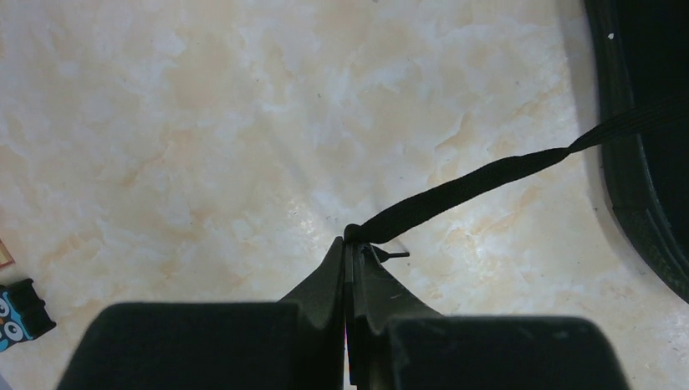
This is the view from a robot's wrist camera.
quick check: point (15, 140) or point (196, 308) closer to cam? -> Point (196, 308), it seems.
What distance is point (16, 123) from the camera at, in cm? No need to be exact. -> 27 centimeters.
Estimate how far from the lens point (173, 358) is. Report lengths in cm. No need to be exact. -> About 3 centimeters from the camera.
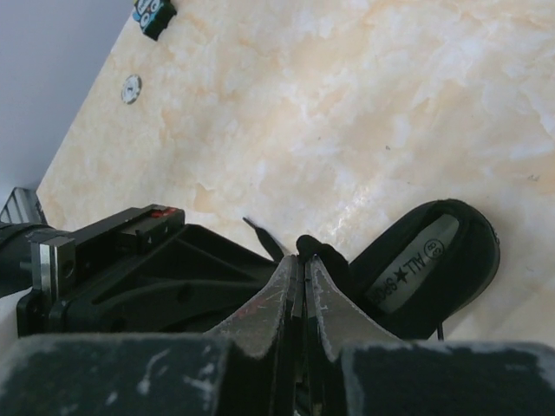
quick check: point (381, 174) or point (22, 234) closer to cam? -> Point (22, 234), it seems.
What distance is point (341, 189) from the camera at, in cm? No need to be exact. -> 30 centimeters.
Estimate how far from the lens point (113, 44) is. Report lengths in cm. No need to be exact. -> About 62 centimeters from the camera.
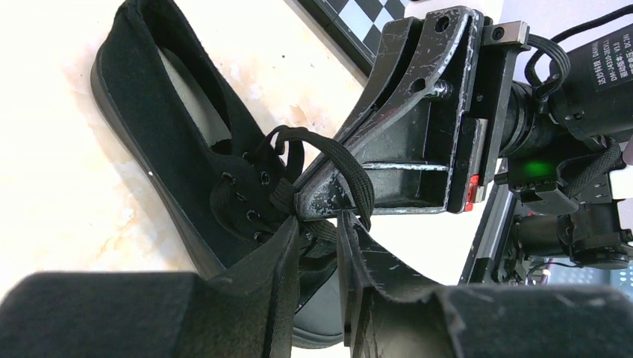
quick check: point (376, 233) or point (129, 136) closer to cam? -> Point (129, 136), it seems.
What distance is point (368, 260) from the camera at, in cm? No need to be exact. -> 9 centimeters.
Estimate how far from the lens point (95, 89) is. Report lengths in cm. No need to be exact. -> About 19 centimeters from the camera.
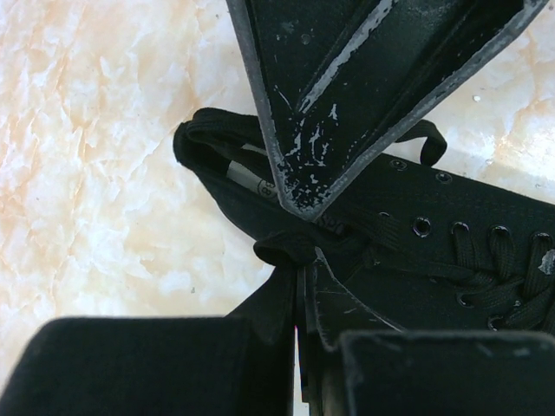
quick check: point (265, 170) or point (487, 106) closer to cam? -> Point (265, 170), it seems.
What distance is point (306, 208) from the camera at, in cm? No need to be exact. -> 12 centimeters.
Estimate how far from the lens point (482, 259) is. Report lengths in cm. No need to be exact. -> About 15 centimeters from the camera.
